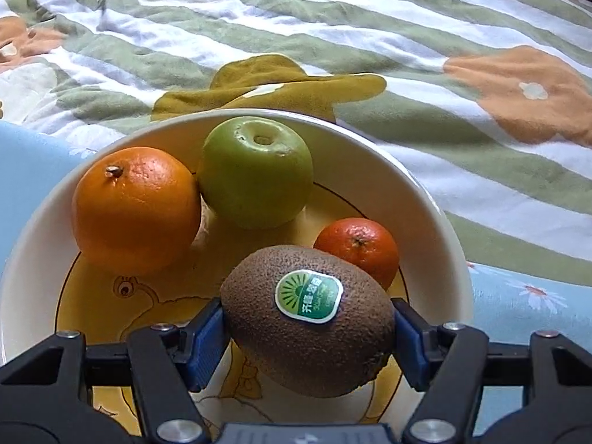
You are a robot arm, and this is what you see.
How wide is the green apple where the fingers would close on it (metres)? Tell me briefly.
Close to 0.05 m.
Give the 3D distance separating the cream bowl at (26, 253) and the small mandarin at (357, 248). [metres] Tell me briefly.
Straight line: 0.15 m.
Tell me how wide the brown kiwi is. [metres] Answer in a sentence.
I'd estimate 0.05 m.
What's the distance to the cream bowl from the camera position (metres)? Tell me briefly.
Somewhere near 0.17 m.
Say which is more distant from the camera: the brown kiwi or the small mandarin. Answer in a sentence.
The small mandarin, it's more distant.
